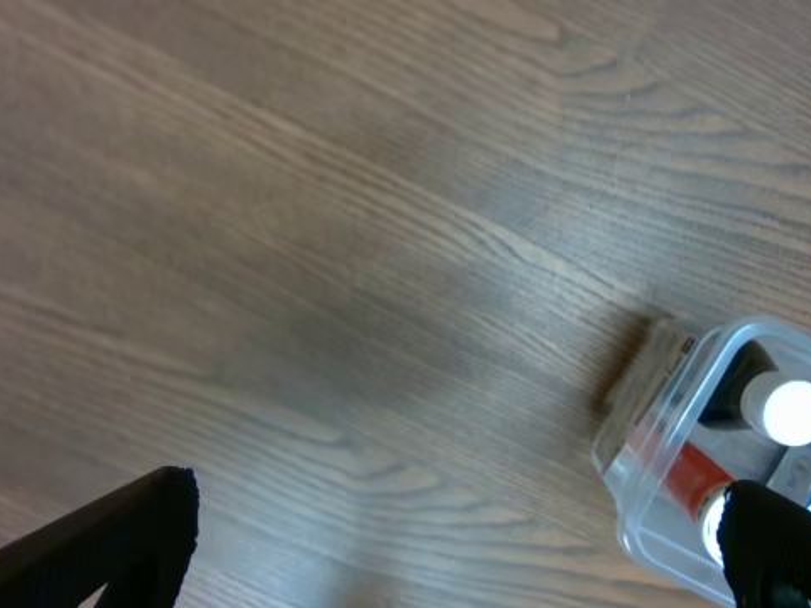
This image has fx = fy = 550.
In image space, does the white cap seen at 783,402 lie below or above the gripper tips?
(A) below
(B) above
B
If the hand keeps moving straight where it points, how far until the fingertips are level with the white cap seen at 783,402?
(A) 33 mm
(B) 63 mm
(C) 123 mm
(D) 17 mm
C
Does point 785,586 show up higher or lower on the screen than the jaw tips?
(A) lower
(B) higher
A
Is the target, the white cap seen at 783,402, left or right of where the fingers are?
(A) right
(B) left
A
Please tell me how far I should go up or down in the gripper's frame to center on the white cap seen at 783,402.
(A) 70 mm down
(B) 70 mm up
A
